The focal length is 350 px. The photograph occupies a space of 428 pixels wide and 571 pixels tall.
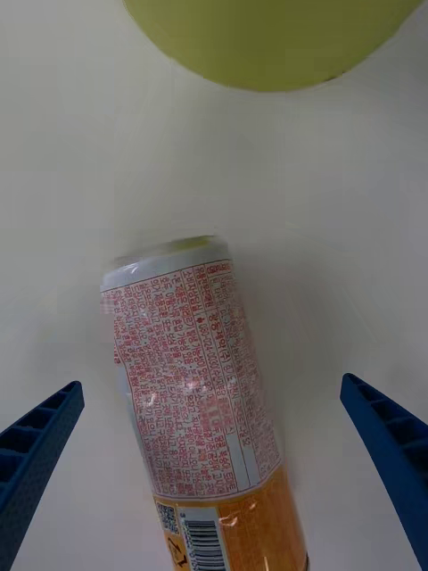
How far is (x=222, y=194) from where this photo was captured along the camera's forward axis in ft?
0.55

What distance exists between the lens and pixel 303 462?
0.17 metres

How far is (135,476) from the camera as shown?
0.17 m

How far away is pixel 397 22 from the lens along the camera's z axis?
158 millimetres

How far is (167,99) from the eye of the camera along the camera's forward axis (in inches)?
6.59

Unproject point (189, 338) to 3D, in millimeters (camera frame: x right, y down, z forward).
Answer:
(-8, 17, 115)

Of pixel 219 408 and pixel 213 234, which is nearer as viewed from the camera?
pixel 219 408

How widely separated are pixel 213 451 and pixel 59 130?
15.7 centimetres

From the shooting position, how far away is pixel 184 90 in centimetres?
16.8

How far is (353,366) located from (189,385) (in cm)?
9.2

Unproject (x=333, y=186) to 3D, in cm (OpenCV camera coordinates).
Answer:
(5.9, -4.9, 16.9)

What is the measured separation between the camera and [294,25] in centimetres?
12.2

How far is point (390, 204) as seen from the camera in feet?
0.56

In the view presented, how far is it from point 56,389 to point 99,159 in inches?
4.37

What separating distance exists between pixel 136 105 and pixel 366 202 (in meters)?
0.12

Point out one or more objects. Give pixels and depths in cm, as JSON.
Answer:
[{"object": "drink can", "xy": [201, 393], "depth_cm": 11.5}, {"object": "white desk", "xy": [80, 135], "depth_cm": 16.6}]

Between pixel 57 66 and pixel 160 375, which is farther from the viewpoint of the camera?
pixel 57 66
